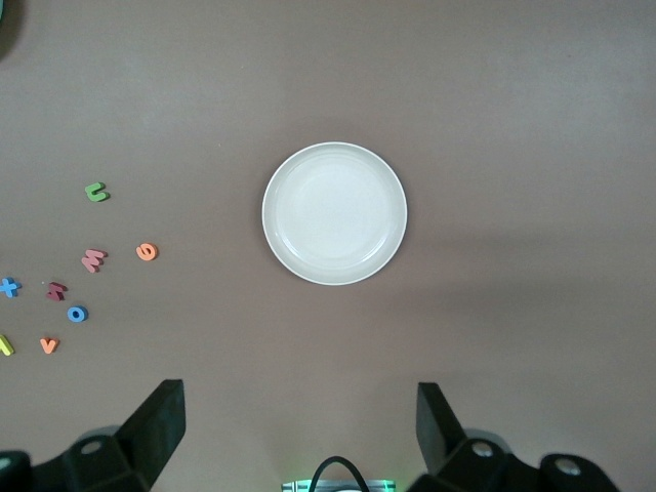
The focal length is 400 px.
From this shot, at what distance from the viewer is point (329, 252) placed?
1.889ft

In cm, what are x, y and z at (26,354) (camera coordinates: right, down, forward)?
(-47.9, 16.8, 61.8)

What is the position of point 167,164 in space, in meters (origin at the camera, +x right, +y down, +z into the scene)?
(-0.227, -0.116, 0.550)

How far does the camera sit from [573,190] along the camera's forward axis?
1.829ft

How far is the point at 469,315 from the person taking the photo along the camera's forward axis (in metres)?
0.600

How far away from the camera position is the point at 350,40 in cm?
51.3

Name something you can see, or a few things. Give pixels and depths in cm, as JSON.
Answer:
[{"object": "beige plate", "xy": [335, 214], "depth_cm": 56.3}]

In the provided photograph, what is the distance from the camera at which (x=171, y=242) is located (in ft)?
1.891

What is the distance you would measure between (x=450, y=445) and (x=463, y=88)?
514mm

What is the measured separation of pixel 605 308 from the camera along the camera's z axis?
597mm

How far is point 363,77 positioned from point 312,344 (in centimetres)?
39.3

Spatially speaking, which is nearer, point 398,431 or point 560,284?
point 560,284

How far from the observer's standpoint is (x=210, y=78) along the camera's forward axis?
524 mm

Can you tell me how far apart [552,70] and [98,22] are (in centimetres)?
59.7

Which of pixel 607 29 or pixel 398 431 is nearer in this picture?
pixel 607 29

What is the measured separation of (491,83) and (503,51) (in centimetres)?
4.1

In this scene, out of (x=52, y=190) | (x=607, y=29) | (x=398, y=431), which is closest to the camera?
(x=607, y=29)

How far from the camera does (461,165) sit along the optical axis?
0.550 metres
